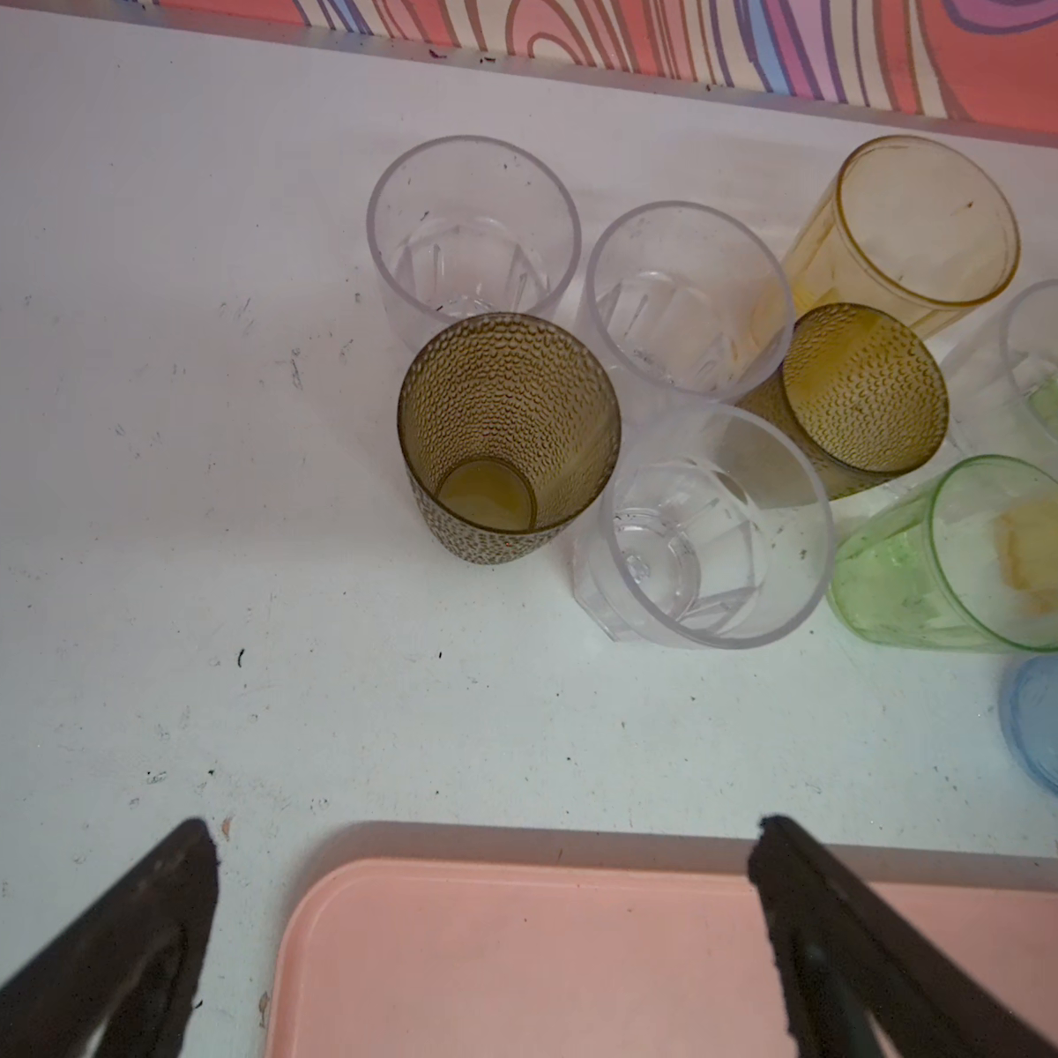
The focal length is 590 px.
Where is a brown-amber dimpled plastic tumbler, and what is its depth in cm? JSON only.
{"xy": [853, 394], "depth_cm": 24.5}
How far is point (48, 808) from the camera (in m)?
0.241
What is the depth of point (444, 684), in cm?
27.0
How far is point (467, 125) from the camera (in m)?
0.362
